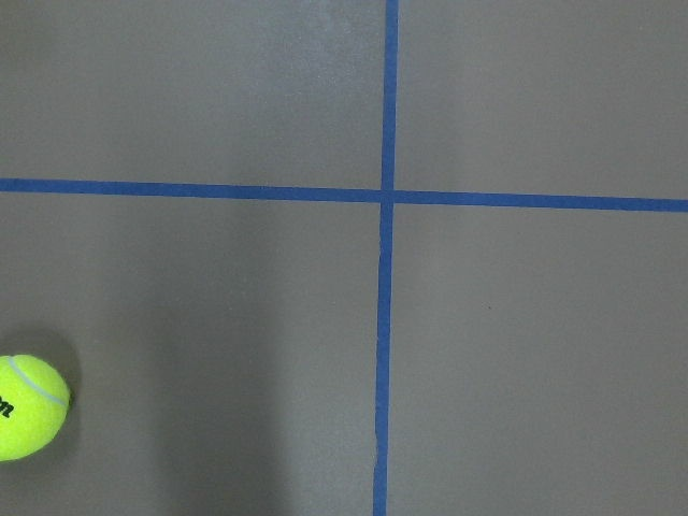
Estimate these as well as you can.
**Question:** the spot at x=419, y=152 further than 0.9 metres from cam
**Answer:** nope

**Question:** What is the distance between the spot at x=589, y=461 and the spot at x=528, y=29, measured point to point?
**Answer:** ~0.346 metres

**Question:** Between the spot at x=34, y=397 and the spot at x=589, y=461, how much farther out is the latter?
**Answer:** ~0.065 metres

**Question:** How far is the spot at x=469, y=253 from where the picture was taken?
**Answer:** ~0.389 metres

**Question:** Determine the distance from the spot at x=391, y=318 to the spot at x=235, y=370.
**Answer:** ~0.126 metres

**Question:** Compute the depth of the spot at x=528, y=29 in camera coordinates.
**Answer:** ~0.399 metres

